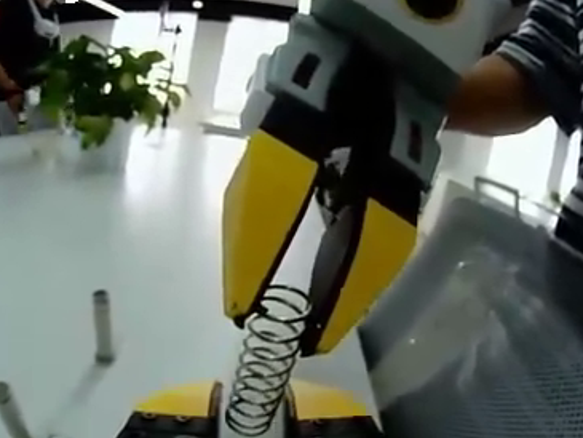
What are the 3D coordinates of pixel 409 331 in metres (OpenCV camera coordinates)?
(0.114, 0.106, 0.296)

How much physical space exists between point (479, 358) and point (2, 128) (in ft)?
5.09

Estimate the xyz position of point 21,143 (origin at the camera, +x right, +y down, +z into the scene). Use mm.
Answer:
(-910, -268, 860)

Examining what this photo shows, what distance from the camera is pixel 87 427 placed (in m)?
0.15

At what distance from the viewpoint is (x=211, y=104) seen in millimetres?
4535

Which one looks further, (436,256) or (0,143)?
(0,143)

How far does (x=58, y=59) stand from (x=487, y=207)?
0.90 m

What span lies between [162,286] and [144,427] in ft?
0.88

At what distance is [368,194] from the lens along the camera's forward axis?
0.10 metres

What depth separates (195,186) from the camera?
2.401 feet

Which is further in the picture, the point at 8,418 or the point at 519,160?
the point at 519,160

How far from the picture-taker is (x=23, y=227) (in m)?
0.35

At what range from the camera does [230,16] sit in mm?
4363

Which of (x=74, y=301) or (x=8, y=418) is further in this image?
(x=74, y=301)

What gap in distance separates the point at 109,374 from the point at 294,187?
201mm

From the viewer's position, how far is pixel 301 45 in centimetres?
12.3

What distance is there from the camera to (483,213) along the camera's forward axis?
0.27 metres

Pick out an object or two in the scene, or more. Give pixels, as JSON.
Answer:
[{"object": "mesh chair", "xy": [553, 373]}]
